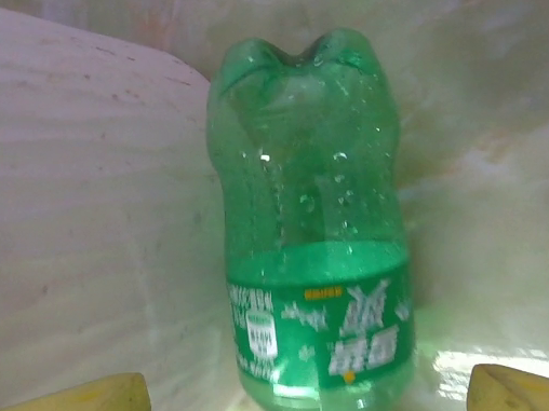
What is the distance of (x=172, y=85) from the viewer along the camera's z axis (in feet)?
0.573

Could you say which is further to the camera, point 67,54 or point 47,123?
point 67,54

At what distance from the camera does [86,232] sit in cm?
11.9

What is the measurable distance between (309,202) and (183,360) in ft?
0.244

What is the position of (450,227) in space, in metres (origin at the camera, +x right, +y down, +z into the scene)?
(0.061, 0.007, 0.142)

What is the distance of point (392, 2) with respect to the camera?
0.144 metres

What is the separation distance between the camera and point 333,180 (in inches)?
4.63

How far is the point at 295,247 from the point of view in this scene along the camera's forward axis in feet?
0.385

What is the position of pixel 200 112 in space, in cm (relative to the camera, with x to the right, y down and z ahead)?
(-3.0, -3.7, 17.4)

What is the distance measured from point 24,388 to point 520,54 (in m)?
0.163

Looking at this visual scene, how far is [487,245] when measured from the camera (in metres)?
0.134

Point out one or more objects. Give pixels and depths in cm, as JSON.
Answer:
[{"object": "green bottle", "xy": [313, 257], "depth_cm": 11.6}]

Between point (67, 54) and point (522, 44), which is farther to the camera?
point (67, 54)

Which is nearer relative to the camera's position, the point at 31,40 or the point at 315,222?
the point at 315,222

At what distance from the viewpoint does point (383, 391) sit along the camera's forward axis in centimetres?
11.9

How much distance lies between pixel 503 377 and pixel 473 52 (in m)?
0.098

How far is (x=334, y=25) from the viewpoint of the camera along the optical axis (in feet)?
0.524

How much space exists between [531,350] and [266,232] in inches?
3.74
